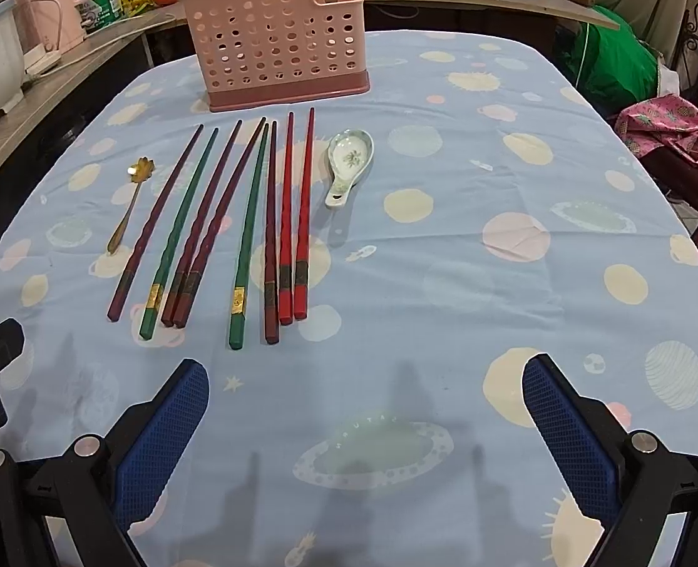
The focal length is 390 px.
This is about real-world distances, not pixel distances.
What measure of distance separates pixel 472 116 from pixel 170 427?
357mm

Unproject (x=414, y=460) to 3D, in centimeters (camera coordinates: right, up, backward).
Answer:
(3.0, -8.4, -16.8)

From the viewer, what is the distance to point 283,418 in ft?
0.614

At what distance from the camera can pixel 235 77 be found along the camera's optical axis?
0.360m

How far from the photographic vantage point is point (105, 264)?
10.35 inches

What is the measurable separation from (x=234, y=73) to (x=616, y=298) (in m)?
0.405

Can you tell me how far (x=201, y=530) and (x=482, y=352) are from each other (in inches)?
6.80

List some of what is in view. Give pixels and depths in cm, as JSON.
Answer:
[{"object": "table", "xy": [491, 273], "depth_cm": 22.8}]

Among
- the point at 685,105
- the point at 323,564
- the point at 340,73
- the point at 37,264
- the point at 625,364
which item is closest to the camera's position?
the point at 323,564

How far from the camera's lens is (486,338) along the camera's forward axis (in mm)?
203

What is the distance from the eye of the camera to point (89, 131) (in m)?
0.418

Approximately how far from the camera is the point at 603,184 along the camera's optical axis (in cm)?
27.1

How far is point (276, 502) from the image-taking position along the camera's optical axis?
0.529 feet

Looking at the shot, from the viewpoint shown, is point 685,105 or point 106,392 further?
point 685,105

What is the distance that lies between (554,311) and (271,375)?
166 mm

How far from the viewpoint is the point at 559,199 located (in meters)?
0.261

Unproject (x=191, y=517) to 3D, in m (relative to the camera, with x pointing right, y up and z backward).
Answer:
(-0.079, -0.117, -0.156)

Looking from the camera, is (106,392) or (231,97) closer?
(106,392)
